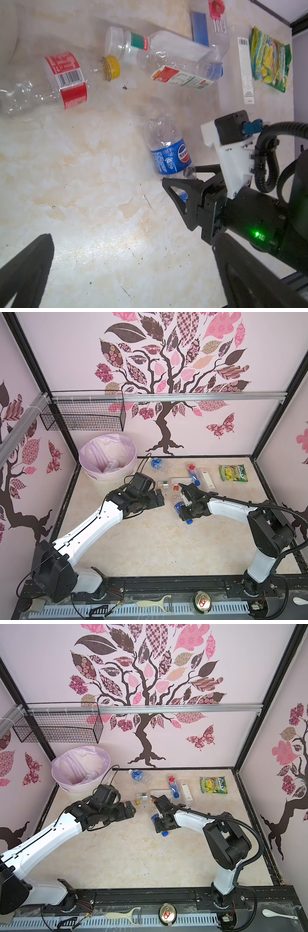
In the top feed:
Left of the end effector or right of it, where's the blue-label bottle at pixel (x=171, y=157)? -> right
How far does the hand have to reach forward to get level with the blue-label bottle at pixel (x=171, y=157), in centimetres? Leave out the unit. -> 16.8
